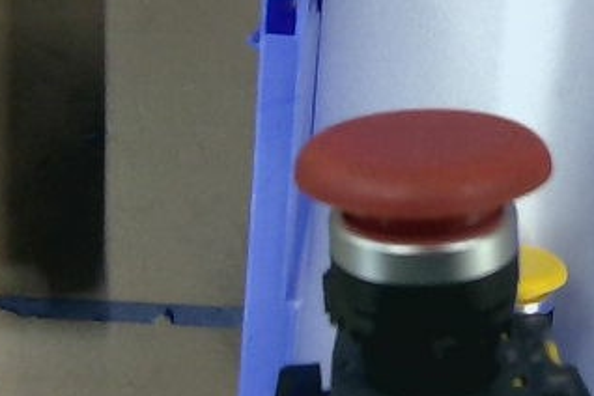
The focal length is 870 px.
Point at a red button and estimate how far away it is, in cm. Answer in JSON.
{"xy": [423, 189], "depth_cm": 13.1}
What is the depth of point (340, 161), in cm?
13.7
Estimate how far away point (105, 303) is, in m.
0.390
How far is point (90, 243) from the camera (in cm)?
38.6
